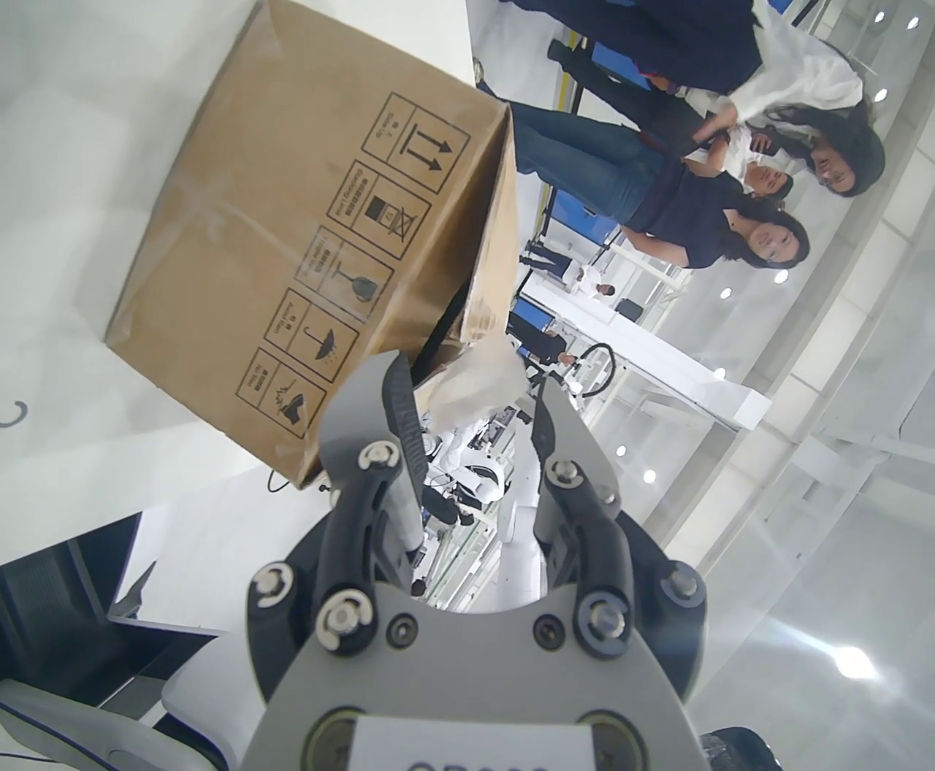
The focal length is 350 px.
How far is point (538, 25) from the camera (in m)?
1.713
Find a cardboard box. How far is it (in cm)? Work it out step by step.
Pixel: (306, 240)
Endpoints: (242, 447), (428, 65)
Apparent span = √((428 - 242)² + (447 - 65)²) = 425 px
Actual span ≈ 23.3 cm
Depth = focal length · actual span / apparent span = 350 · 23.3 / 425 = 19.2 cm
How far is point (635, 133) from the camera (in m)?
1.400
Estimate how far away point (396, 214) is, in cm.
17.8
